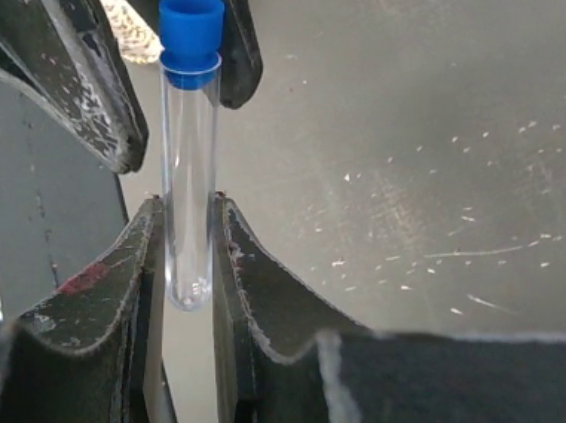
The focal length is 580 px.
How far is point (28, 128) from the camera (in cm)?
40.4
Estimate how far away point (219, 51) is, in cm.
12.8
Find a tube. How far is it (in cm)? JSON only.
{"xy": [192, 15], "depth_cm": 11.0}
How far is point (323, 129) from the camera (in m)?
0.293
